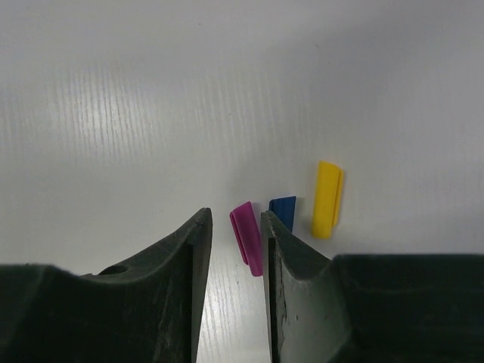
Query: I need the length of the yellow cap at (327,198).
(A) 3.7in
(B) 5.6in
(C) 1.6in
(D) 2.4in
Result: (C)
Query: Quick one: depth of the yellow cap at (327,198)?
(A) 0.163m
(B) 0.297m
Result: (A)
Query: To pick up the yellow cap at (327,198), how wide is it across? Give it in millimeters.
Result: 15mm
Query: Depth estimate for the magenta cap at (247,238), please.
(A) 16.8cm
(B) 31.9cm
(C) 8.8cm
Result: (A)
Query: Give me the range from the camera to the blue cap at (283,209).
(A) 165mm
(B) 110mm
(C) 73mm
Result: (A)
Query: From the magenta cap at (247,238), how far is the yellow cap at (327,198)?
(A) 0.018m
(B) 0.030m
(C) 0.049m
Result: (C)
